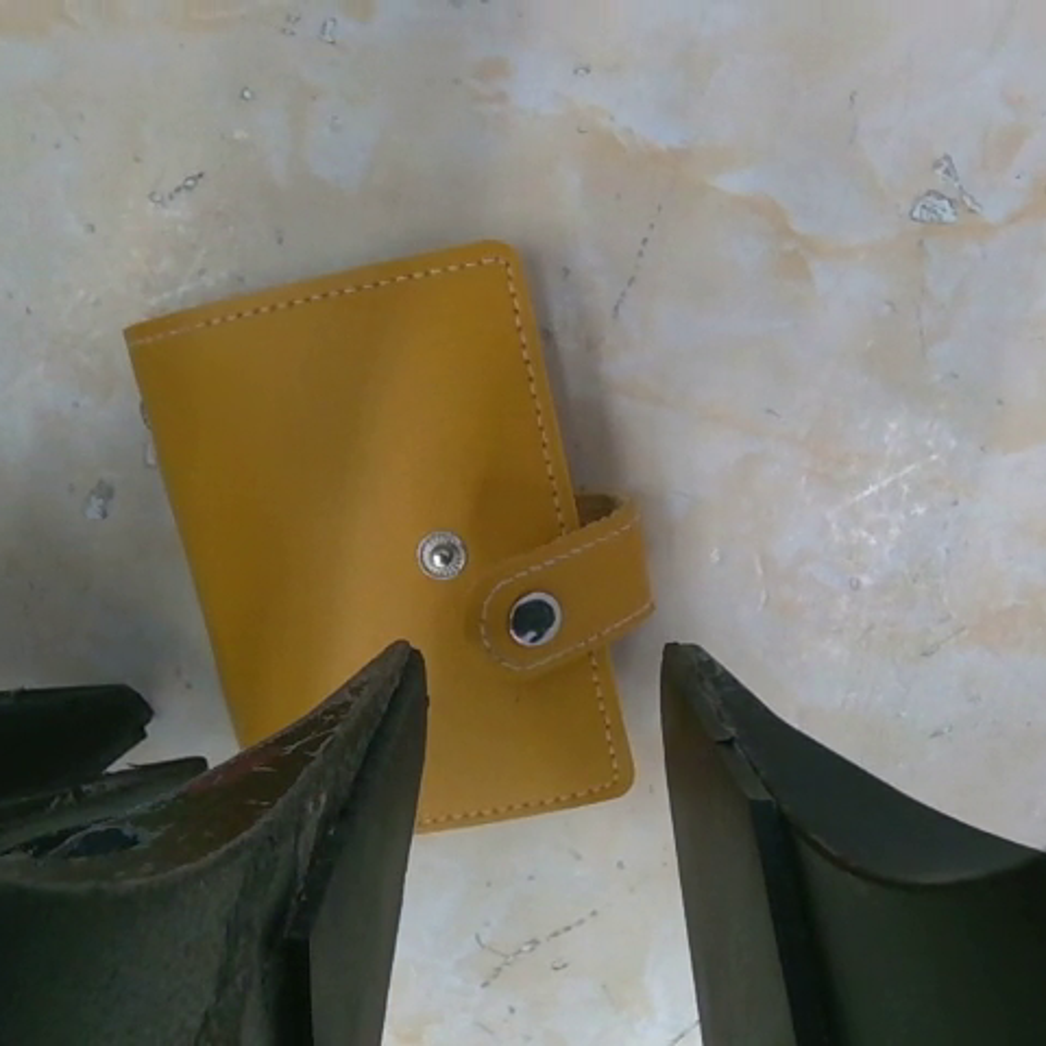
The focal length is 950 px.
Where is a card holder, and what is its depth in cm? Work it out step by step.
Location: (369, 491)
Endpoints: (341, 274), (484, 822)
Span in the image = sqrt((484 - 341)^2 + (822 - 274)^2) = 566 px
Actual span: about 10.6 cm
Depth = focal length * actual span / span in the image = 950 * 10.6 / 566 = 17.8 cm
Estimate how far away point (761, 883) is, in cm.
7.8
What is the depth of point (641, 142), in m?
0.171
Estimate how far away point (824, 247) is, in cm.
17.2
